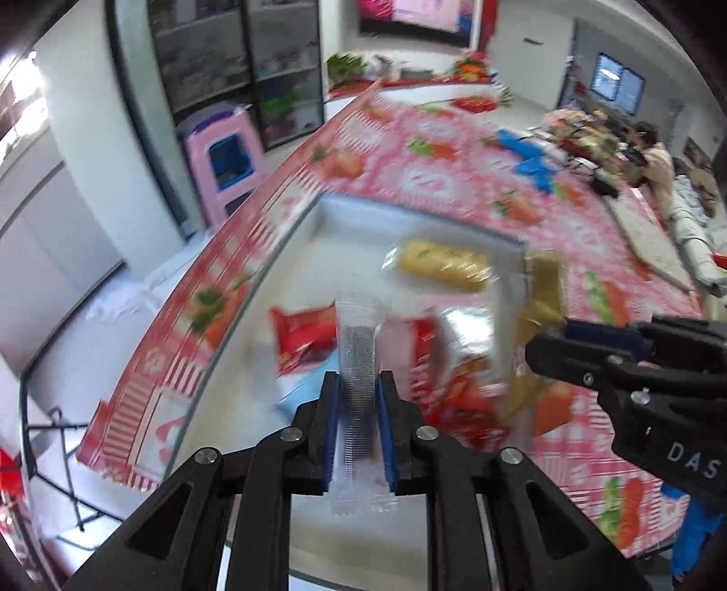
Length of the straight line joining the pink stool seen at column 227, row 164 and the red packet seen at column 305, row 337?
(a) 2.646 meters
(b) 12.696 meters
(c) 1.208 meters
(d) 5.796 meters
c
Length of the straight line joining the white tray seen at column 327, row 237 and the yellow roll snack seen at column 441, row 264?
(a) 0.112 meters
(b) 0.204 meters
(c) 0.674 meters
(d) 0.371 meters
a
Length of the straight line joining the spot at column 132, row 330 and the spot at column 500, row 365?
(a) 0.745 meters
(b) 1.200 meters
b
Length of the straight line joining the spot at column 447, row 420 and the spot at column 545, row 408?
(a) 0.097 meters
(b) 0.177 meters
(c) 0.325 meters
(d) 0.053 meters
a
